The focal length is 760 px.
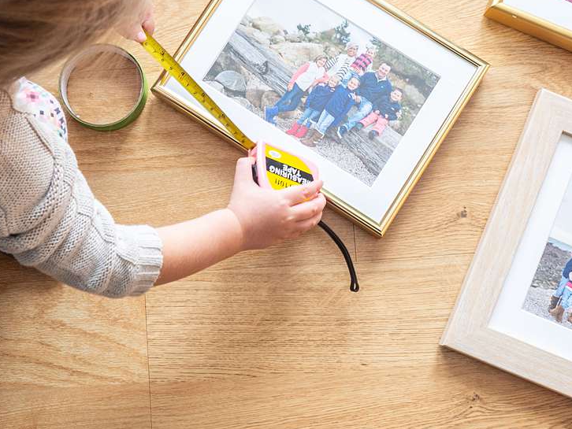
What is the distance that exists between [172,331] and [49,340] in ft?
0.53

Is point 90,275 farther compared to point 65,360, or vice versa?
point 65,360

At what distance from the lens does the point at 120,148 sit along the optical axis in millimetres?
1008

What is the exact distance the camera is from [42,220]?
0.70 metres

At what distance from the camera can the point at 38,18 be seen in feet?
1.71

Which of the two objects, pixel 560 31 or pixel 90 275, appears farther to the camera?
pixel 560 31

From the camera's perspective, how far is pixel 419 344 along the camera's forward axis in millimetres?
1006

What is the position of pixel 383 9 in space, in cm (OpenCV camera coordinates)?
(13, -27, 101)

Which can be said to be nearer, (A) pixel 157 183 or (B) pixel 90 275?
(B) pixel 90 275

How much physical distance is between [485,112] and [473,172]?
8 cm

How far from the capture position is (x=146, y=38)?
0.92 metres

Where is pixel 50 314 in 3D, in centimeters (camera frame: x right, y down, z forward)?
(-31, 13, 100)

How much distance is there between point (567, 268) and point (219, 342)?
46 centimetres

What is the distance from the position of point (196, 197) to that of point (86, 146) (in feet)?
0.54

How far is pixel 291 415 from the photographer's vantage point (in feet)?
3.26

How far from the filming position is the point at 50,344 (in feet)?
3.26

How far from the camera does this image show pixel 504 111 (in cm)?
102

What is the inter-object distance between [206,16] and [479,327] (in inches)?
21.1

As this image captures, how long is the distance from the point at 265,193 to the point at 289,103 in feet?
0.49

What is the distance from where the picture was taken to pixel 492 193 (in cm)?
102

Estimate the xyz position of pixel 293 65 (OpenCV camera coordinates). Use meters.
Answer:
(0.01, -0.20, 1.00)
